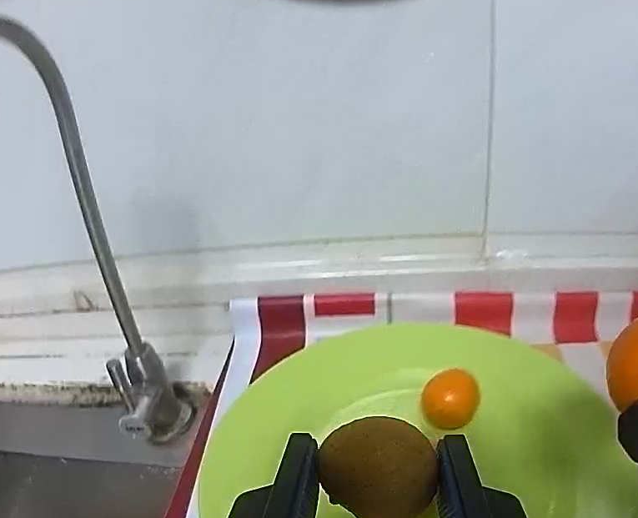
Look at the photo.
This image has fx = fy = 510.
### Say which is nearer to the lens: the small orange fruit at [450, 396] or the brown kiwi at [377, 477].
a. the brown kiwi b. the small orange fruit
a.

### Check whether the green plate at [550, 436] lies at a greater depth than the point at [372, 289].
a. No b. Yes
a.

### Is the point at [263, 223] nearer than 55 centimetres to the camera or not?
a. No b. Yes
b.

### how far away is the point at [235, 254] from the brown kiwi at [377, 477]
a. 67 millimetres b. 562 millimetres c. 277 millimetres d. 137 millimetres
c.

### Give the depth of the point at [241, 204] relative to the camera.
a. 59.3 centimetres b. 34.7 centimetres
b.

